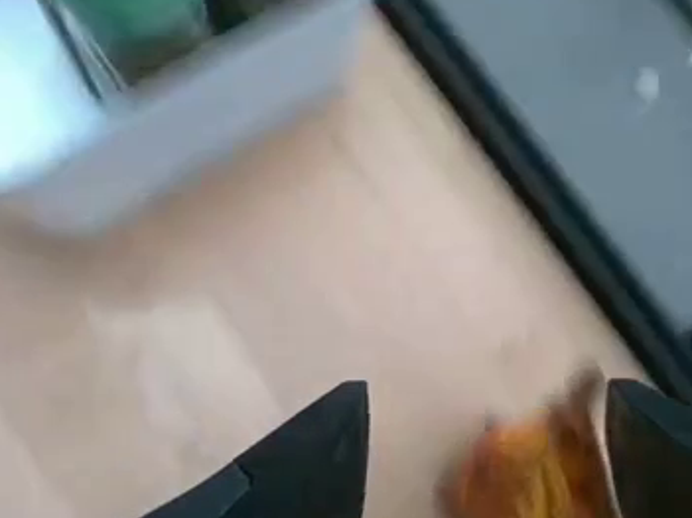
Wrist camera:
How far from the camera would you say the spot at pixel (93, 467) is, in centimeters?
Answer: 27.5 cm
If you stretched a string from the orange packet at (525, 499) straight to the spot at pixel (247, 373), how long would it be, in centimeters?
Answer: 14.0 cm
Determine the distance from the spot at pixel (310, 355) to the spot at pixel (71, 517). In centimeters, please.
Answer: 11.6 cm
